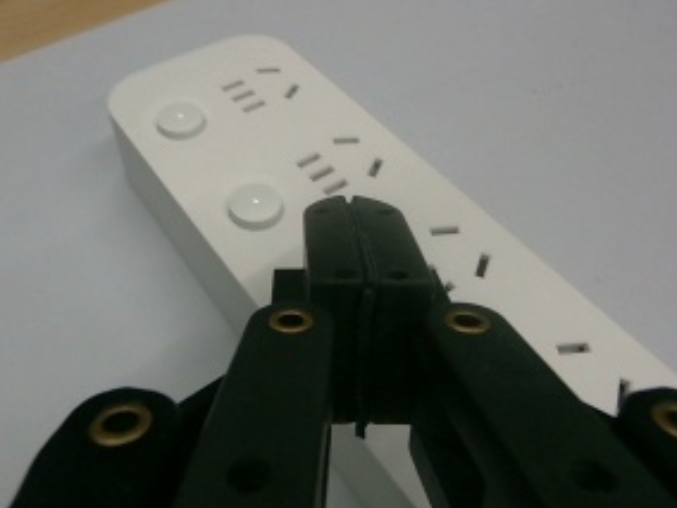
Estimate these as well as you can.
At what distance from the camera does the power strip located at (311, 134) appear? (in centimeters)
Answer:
Roughly 15.7 centimeters.
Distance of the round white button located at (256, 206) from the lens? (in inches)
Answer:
Roughly 5.3 inches.
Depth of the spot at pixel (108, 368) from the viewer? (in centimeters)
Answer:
Roughly 14.2 centimeters.
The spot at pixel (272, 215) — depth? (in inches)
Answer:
Roughly 5.3 inches.
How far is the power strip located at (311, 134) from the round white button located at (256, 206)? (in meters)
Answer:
Roughly 0.034 meters.
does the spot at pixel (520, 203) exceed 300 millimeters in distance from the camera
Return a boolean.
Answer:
False
